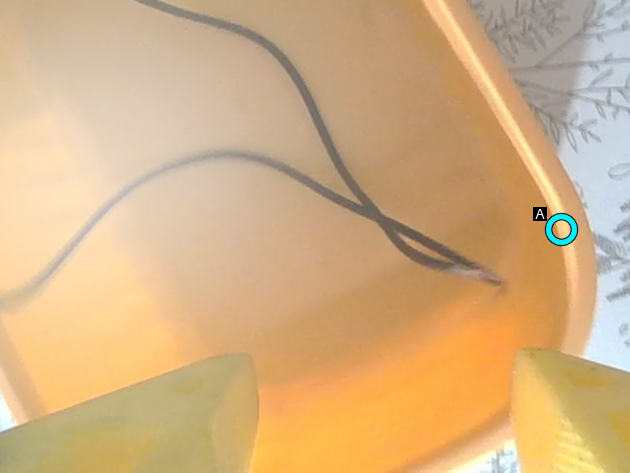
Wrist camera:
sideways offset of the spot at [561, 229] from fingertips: 43 mm to the right
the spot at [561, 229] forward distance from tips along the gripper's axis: 52 mm
